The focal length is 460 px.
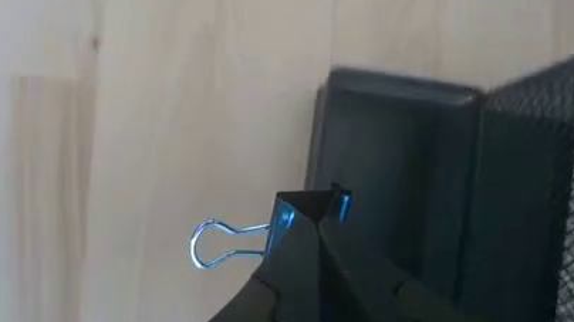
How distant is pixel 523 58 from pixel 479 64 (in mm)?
19

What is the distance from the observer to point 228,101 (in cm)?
19.2

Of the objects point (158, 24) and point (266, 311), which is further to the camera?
point (158, 24)

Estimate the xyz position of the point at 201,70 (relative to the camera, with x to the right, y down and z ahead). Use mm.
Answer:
(-36, -38, 192)

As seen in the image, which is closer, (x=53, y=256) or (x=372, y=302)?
(x=372, y=302)

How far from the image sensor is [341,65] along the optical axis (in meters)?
0.196

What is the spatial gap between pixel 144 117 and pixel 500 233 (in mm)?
155

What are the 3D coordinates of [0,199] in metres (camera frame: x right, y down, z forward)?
(-0.117, 0.016, 0.183)

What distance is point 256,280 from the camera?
7.5 centimetres

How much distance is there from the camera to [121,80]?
18.9 centimetres

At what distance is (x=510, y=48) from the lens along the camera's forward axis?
0.201 meters

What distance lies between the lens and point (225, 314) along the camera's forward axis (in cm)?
6.5

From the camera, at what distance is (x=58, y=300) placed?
7.14 inches

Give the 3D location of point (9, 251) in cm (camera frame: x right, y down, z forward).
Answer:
(-11.3, 3.7, 18.1)

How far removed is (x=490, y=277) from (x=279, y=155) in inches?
3.98

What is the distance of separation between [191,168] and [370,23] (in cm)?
9.6

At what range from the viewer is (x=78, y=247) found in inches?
7.22

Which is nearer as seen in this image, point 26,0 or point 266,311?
point 266,311

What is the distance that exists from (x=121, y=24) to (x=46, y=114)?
0.158ft

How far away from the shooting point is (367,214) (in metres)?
0.192

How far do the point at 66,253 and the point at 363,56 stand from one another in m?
0.147
